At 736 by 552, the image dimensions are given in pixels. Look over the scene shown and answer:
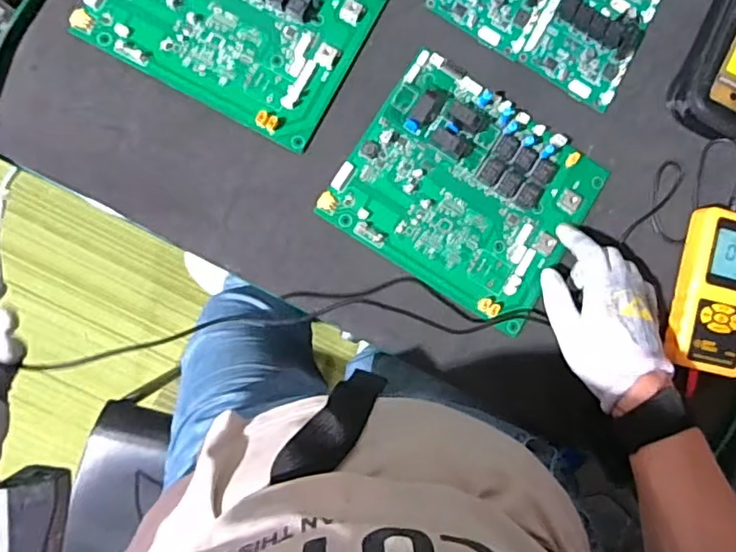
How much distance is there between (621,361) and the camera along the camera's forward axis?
42.7cm

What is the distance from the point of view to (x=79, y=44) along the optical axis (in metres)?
0.476

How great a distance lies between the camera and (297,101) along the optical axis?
1.585 feet

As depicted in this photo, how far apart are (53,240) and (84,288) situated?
0.118 m

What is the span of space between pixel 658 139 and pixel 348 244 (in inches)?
11.78

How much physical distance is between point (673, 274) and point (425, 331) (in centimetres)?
23.2

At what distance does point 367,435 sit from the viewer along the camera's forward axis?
401 mm

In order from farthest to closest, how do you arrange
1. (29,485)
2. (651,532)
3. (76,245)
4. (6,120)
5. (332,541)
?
1. (76,245)
2. (6,120)
3. (651,532)
4. (29,485)
5. (332,541)

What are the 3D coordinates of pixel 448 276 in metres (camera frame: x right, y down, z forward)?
(0.070, 0.000, 0.492)

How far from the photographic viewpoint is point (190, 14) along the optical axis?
0.479m

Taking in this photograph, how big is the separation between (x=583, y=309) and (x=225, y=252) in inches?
11.55

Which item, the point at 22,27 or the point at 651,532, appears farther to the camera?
the point at 22,27

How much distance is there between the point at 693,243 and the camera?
48.2 centimetres

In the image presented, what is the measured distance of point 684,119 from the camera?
481mm

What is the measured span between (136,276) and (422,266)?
3.257 feet

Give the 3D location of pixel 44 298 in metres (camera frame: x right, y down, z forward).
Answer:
(-0.664, 0.041, 1.318)

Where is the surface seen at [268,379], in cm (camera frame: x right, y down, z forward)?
(-10.1, 10.7, 64.4)

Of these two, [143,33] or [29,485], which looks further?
[143,33]

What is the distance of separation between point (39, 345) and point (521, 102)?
118.1 cm

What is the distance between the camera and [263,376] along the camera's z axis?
650mm

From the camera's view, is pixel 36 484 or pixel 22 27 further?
pixel 22 27

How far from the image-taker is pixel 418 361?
50.3 centimetres

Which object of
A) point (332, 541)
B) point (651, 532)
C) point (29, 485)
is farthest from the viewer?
point (651, 532)
